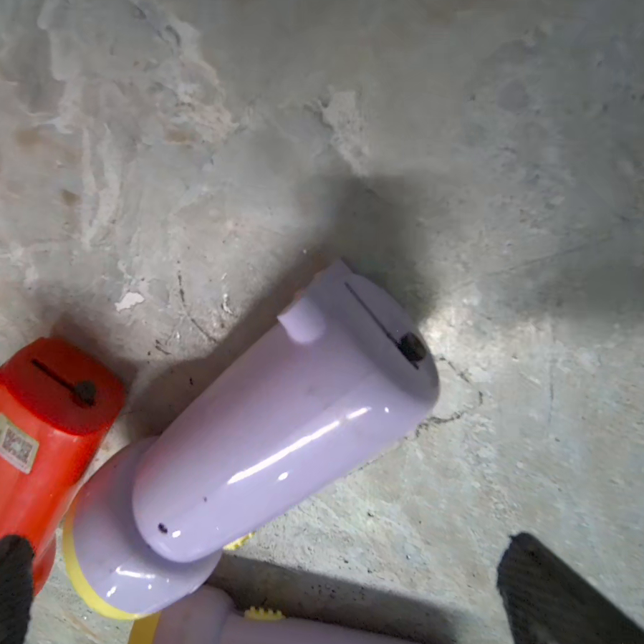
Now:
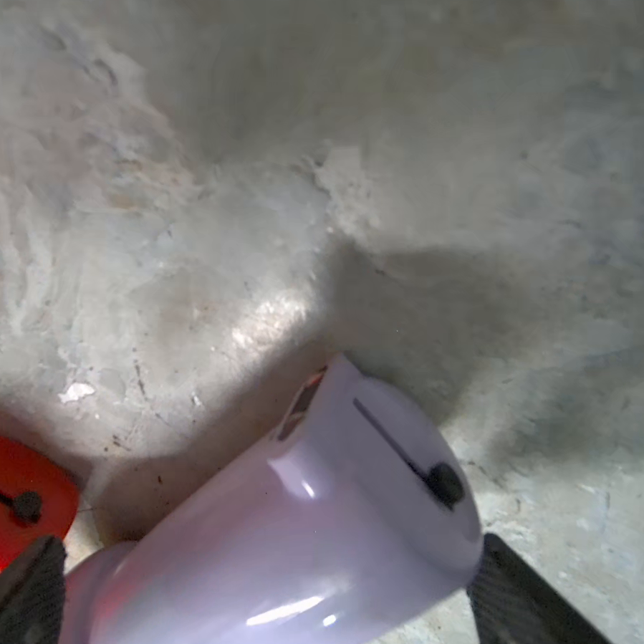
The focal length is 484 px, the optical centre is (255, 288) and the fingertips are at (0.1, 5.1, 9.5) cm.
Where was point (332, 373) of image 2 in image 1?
[330, 268]
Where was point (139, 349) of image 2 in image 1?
[182, 261]
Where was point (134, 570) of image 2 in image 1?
[168, 438]
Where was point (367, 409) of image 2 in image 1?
[355, 291]
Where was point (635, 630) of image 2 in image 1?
[582, 518]
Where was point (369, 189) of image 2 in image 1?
[362, 124]
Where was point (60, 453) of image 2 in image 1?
[111, 357]
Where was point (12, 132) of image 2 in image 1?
[100, 82]
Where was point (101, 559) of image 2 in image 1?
[135, 446]
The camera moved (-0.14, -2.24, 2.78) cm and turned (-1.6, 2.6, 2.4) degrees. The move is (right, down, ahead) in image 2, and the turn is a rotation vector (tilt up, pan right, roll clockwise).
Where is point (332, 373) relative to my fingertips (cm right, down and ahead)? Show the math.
Same point in image 1: (330, 268)
Lens distortion: small
Corrected for the turn = (330, 268) rotated by (1.6, -2.6, -2.4) degrees = (307, 252)
Shift in y = 252 - 373 = -121 px
Pixels from centre = 252 - 288 = -36 px
Depth = (focal length · move down - pixels from centre · move ahead) / shift = (484 · (-2.24) - (-36) · 2.78) / (-121) = (-1084.16 - (-100.08)) / (-121) = -984.08 / (-121) = 8.1 cm
Right of the camera = (x - centre x) · depth / focal length = (332 - 255) · 8.1 / 484 = 1.3 cm
Down from the camera = (y - centre y) · depth / focal length = (373 - 288) · 8.1 / 484 = 1.4 cm
Offset = (right, down, depth) - fingertips = (1.3, 1.4, 8.1) - (0.1, 5.1, 9.5) = (1.2, -3.7, -1.4) cm
If I closed now, would that point be between the fingertips? no
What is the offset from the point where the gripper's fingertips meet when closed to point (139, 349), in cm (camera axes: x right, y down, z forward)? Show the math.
Same point in image 1: (182, 261)
Lens distortion: small
Corrected for the turn = (182, 261) rotated by (1.6, -2.6, -2.4) degrees = (158, 251)
Shift in y = 251 - 349 = -98 px
Pixels from centre = 251 - 288 = -37 px
Depth = (focal length · move down - pixels from centre · move ahead) / shift = (484 · (-2.24) - (-37) · 2.78) / (-98) = (-1084.16 - (-102.86)) / (-98) = -981.3 / (-98) = 10.0 cm
Right of the camera = (x - centre x) · depth / focal length = (139 - 255) · 10.0 / 484 = -2.4 cm
Down from the camera = (y - centre y) · depth / focal length = (349 - 288) · 10.0 / 484 = 1.3 cm
Offset = (right, down, depth) - fingertips = (-2.4, 1.3, 10.0) - (0.1, 5.1, 9.5) = (-2.5, -3.8, 0.5) cm
If I closed now, would that point be between the fingertips? no
